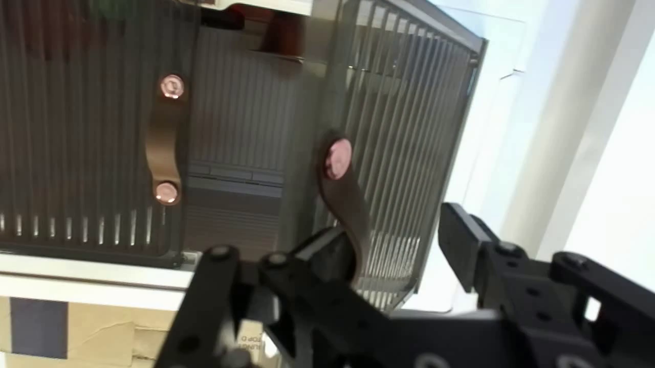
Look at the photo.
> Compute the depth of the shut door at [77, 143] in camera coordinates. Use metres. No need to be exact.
about 0.26 m
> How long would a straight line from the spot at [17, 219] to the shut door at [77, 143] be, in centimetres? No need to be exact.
about 8 cm
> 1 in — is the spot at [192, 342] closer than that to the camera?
no
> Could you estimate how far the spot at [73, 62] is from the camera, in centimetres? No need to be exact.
about 24 cm
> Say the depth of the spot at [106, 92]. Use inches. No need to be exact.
about 10 in
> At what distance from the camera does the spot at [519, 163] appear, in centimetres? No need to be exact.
about 60 cm
